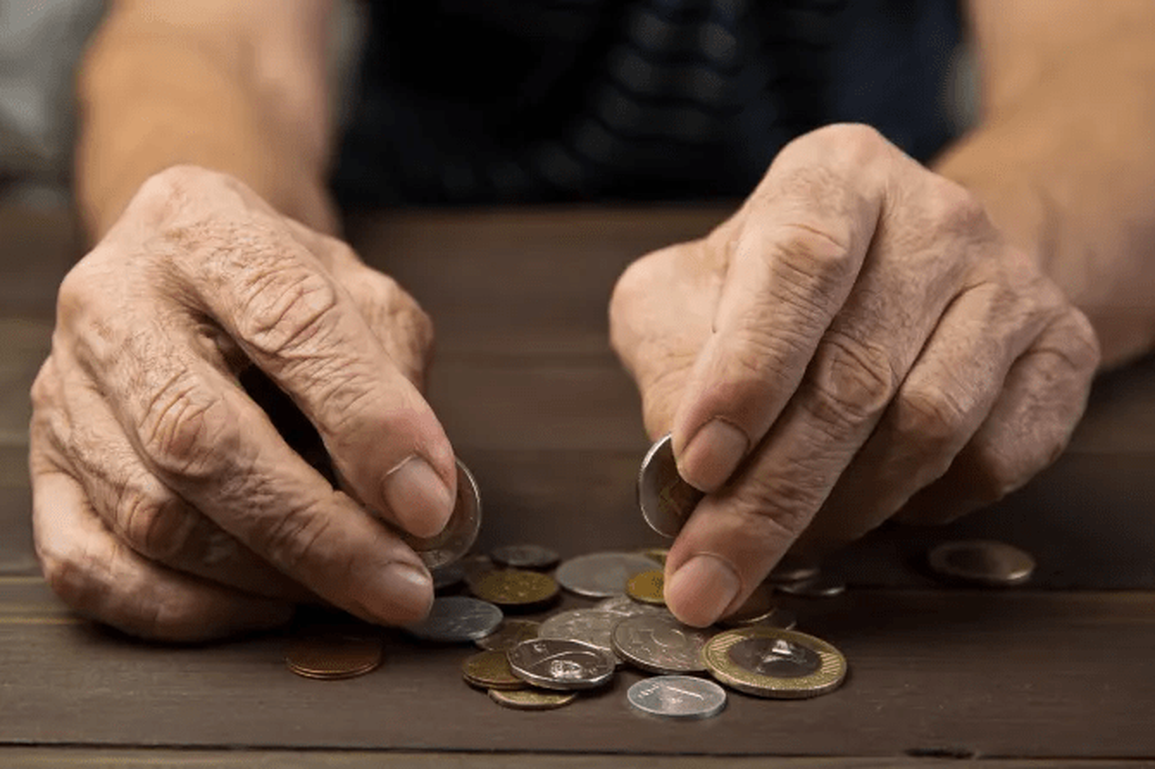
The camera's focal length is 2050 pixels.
Tell me if the copper coin near <333, 656> is nearer to the camera than 81 cm.
Yes

How far is the point at <323, 618> from me, looking through this camera? Answer in centimetres. A rough figure will do. Tell me briefly.
The depth of the point at <323, 618> is 40 cm.

Give me the range from the camera to the point at <274, 276>. Answer in centimetres. A rough figure will do. Answer in a sentence.
From the viewpoint of this photo, the point at <274, 276> is 40 cm away.

Estimate, in the real 3D scene, the distance from the copper coin near <333, 656> to the silver coin near <454, 526>. Answer in centimetres. A rough figure will do. Answer in a sentence.
The 3D distance between the copper coin near <333, 656> and the silver coin near <454, 526> comes to 4 cm.

So how far away from us is the silver coin near <454, 526> in this picture? Answer in centimetres. A rough figure will do. Answer in a sentence.
The distance from the camera to the silver coin near <454, 526> is 40 cm.

Depth reading at the coin near <774, 662>? Answer in centimetres. A rough figure will do. Tell me briefly.
The depth of the coin near <774, 662> is 38 cm.

How far would I have to move to get from the coin near <774, 662> to the point at <973, 581> in a straight line? Answer in centimetres. A rough figure will do. Answer in a sentence.
The estimated distance from the point at <973, 581> to the coin near <774, 662> is 6 cm.

Measure the straight-line distance from the point at <323, 618> to the point at <359, 369>. Answer in centimetres. A rough figure will do. Answer in a sentence.
The segment joining the point at <323, 618> and the point at <359, 369> has a length of 5 cm.

